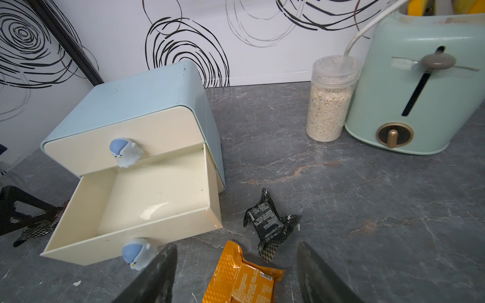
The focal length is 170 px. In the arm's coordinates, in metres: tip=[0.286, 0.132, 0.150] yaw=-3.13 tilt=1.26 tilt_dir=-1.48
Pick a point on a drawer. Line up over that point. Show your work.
Drawer: at (155, 200)
Spot straight below the gripper: (266, 289)
Gap right in the image ≈ -0.136 m
Gap up in the image ≈ 0.088 m
Image right, in the arm's axes = (cos(yaw), sin(yaw)) = (cos(-3.13), sin(-3.13)) = (-1.000, -0.012)
Image up, in the arm's axes = (-sin(yaw), cos(yaw)) = (0.012, -1.000)
Move = gap right · image right + gap up · image up = -0.136 · (-1.000, -0.012) + 0.088 · (0.012, -1.000) = (0.137, -0.086) m
New position = tip + move = (0.286, 0.132) + (0.137, -0.086) = (0.423, 0.046) m
Distance to move = √(0.137² + (-0.086)²) = 0.162 m
Lined up before the move (within 0.02 m)? 0.162 ≥ 0.02, so no
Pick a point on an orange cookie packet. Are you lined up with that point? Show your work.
Orange cookie packet: at (241, 282)
Spot straight below the gripper: (266, 289)
Gap right in the image ≈ -0.028 m
Gap up in the image ≈ 0.006 m
Image right, in the arm's axes = (cos(yaw), sin(yaw)) = (cos(-3.13), sin(-3.13)) = (-1.000, -0.012)
Image up, in the arm's axes = (-sin(yaw), cos(yaw)) = (0.012, -1.000)
Move = gap right · image right + gap up · image up = -0.028 · (-1.000, -0.012) + 0.006 · (0.012, -1.000) = (0.028, -0.006) m
New position = tip + move = (0.286, 0.132) + (0.028, -0.006) = (0.314, 0.126) m
Distance to move = √(0.028² + (-0.006)²) = 0.029 m
Lined up (within 0.02 m)? 0.029 ≥ 0.02, so no
